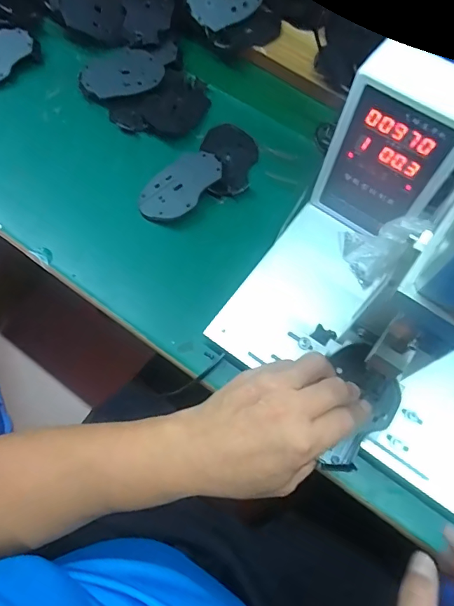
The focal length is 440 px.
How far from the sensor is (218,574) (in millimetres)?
509

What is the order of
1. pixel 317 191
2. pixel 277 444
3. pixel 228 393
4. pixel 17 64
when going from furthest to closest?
1. pixel 17 64
2. pixel 317 191
3. pixel 228 393
4. pixel 277 444

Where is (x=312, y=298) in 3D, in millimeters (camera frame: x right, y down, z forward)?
(92, -5, 483)

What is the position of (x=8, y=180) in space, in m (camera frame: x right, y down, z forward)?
(-0.278, -0.155, 0.555)

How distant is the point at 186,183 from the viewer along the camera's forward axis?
0.54 m

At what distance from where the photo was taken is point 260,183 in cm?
58.5

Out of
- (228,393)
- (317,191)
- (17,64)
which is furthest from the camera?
(17,64)

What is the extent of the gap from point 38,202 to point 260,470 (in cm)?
42.0

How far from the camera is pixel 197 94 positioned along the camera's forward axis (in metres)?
0.62

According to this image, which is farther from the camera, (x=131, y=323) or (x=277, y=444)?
(x=131, y=323)

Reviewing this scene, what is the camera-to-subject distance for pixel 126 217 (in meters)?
0.54

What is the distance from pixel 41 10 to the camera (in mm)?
653

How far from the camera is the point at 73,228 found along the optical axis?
534 mm

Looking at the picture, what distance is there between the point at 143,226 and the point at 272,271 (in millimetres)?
168

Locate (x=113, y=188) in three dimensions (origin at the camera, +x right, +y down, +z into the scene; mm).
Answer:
(-145, -145, 560)

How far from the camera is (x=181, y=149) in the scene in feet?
1.89

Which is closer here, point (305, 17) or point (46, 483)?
point (46, 483)

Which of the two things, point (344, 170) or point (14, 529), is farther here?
point (344, 170)

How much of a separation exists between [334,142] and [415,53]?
0.319ft

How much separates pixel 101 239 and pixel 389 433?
379mm

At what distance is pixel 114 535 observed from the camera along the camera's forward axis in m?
0.46

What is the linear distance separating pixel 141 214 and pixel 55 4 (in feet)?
1.07

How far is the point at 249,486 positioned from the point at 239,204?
0.35m
